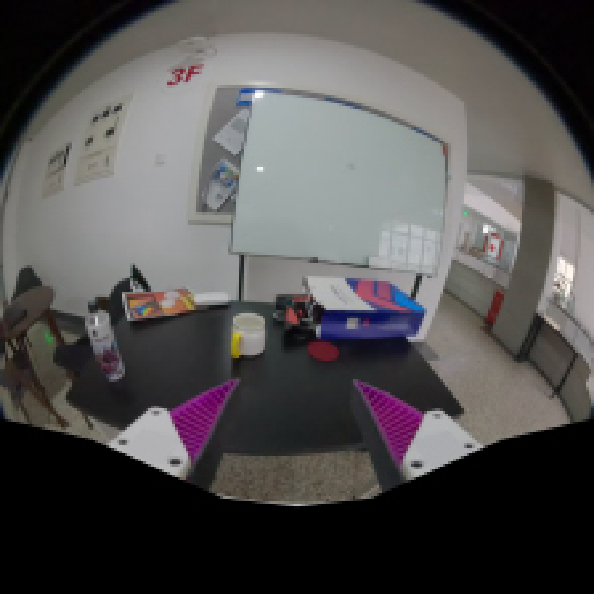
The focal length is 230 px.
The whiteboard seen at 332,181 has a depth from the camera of 41 inches.
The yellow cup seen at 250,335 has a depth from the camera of 22 inches.
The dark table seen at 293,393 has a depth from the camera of 19 inches.
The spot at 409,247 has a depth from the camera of 47 inches.
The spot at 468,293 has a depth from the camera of 149 inches.
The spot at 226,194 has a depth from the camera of 53 inches.
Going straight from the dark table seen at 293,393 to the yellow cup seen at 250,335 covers 7 inches.
